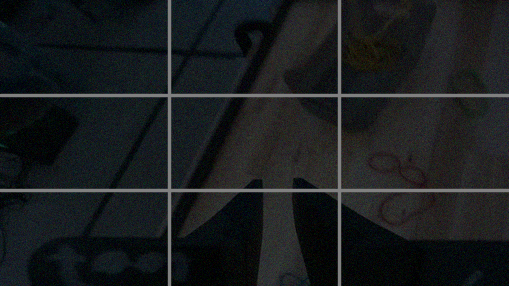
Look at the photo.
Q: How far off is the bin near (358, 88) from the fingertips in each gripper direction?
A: right: 158 mm, up: 1 mm, forward: 334 mm
